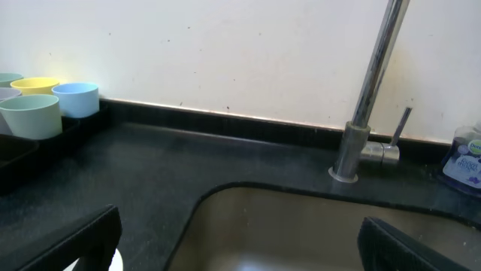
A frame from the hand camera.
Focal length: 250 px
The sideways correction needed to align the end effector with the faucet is 6.1 inches right.
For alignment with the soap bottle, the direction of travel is right.
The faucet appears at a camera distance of 13.9 inches.
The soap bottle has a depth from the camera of 14.5 inches.
